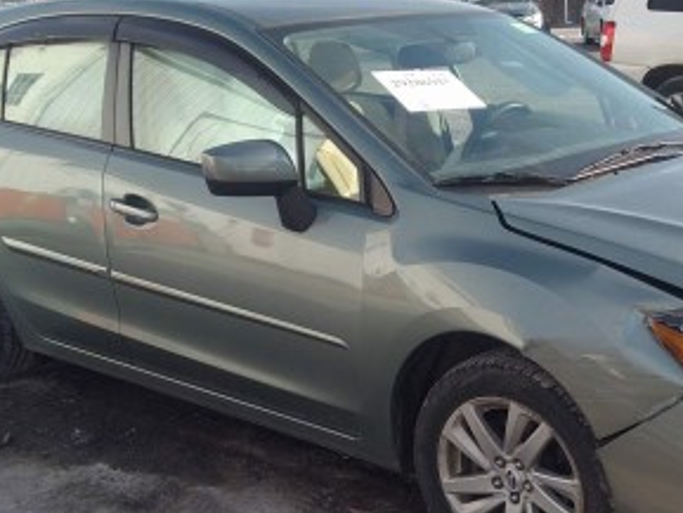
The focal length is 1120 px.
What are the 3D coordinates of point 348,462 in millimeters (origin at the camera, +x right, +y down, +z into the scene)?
(29, 789, 4314)

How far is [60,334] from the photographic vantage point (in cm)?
485

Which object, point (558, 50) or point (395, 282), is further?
point (558, 50)

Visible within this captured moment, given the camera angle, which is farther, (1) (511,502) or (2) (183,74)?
(2) (183,74)

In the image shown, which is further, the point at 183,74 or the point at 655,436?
the point at 183,74

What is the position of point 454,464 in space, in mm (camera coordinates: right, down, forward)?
(342, 630, 3367)

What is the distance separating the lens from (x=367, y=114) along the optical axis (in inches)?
146

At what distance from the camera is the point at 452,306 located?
3234mm

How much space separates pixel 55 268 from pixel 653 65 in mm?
6582

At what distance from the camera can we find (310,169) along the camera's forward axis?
3728 mm

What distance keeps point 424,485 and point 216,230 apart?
1150mm

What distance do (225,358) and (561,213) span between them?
140cm

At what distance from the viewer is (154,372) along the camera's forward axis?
4.42 meters

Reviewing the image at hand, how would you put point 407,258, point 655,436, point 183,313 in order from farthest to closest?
1. point 183,313
2. point 407,258
3. point 655,436

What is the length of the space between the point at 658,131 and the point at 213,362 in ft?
6.13

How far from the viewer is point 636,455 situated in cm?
286

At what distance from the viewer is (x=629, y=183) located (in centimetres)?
352

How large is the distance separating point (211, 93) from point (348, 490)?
1503 mm

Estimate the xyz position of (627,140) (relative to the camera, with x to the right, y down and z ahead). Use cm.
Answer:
(104, -42, 402)

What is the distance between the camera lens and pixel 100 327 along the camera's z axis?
458 centimetres

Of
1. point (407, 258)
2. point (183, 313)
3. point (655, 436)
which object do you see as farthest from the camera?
point (183, 313)

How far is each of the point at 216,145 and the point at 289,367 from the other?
0.79 metres

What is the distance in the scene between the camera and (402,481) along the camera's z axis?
4091mm
